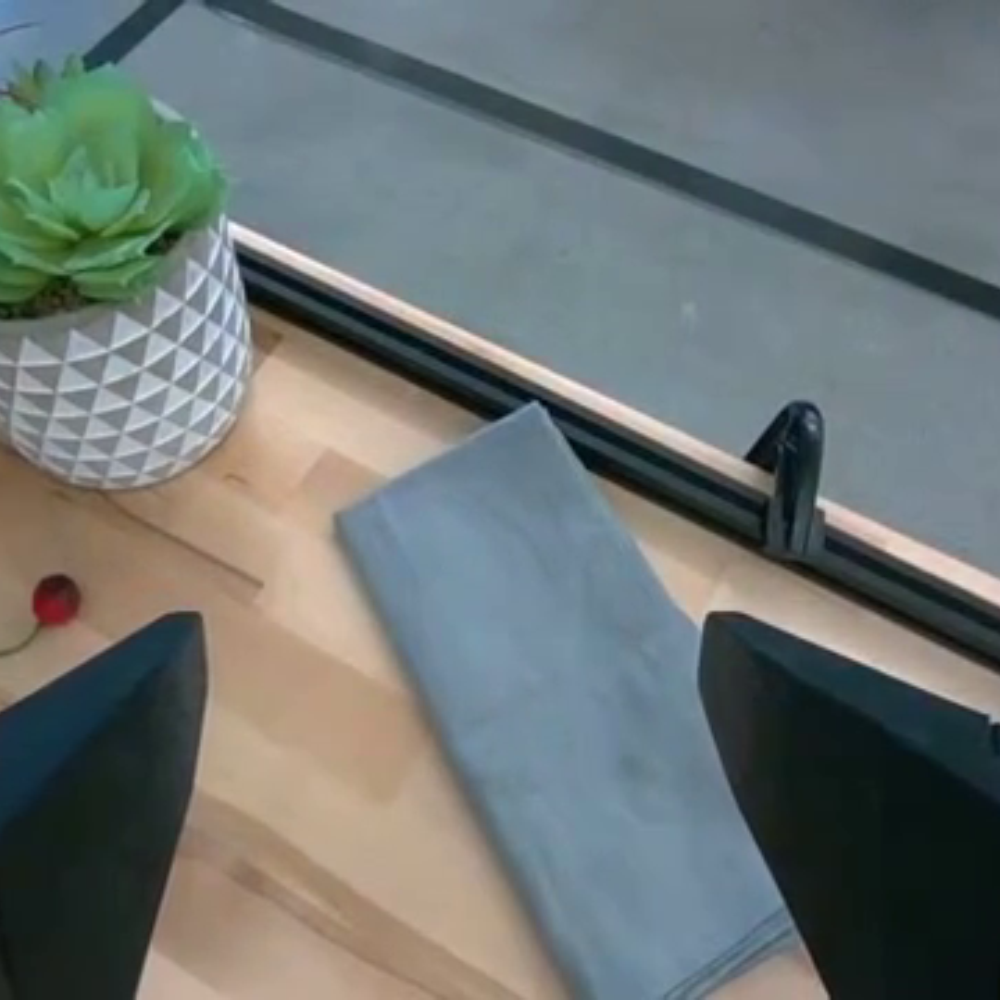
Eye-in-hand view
Q1. Right or left: which direction should I push the red fruit at x=54, y=593 to widen its gap from the photo's centre line?
A1. Left

Q2. To shove the red fruit at x=54, y=593 toward the middle of the image, which side of it do you press on, left or right?
A2. Left

